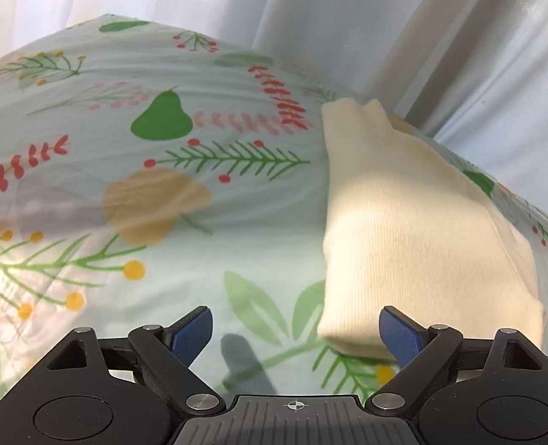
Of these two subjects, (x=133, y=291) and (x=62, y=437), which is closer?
(x=62, y=437)

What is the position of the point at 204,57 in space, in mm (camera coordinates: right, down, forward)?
(-91, -211, 357)

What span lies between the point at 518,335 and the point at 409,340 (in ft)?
0.138

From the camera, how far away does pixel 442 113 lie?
1.389ft

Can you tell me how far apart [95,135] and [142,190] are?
0.283ft

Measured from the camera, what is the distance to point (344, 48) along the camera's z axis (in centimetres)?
39.3

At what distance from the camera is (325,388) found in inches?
6.36

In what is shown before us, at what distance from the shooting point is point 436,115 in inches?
16.92

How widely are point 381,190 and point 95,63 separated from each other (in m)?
0.360

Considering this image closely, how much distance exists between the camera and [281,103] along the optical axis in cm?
33.8

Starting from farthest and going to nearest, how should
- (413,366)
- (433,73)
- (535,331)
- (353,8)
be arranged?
1. (433,73)
2. (353,8)
3. (535,331)
4. (413,366)

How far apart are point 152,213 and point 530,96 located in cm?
52.7

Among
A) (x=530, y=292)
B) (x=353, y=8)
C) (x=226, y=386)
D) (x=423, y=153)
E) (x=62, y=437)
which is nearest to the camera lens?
(x=62, y=437)

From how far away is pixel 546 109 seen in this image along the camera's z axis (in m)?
0.336

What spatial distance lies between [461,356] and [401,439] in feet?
0.156

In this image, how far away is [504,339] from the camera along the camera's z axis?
0.241ft

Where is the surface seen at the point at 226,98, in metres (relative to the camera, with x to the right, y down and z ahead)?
(-0.052, -0.133, 0.318)

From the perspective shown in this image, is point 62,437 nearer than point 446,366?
Yes

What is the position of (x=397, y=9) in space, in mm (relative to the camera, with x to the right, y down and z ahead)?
(156, -286, 323)

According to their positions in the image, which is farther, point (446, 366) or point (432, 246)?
point (432, 246)

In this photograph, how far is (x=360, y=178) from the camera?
226 millimetres

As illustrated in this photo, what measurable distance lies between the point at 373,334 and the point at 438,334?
0.073 metres

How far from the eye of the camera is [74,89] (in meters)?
0.272
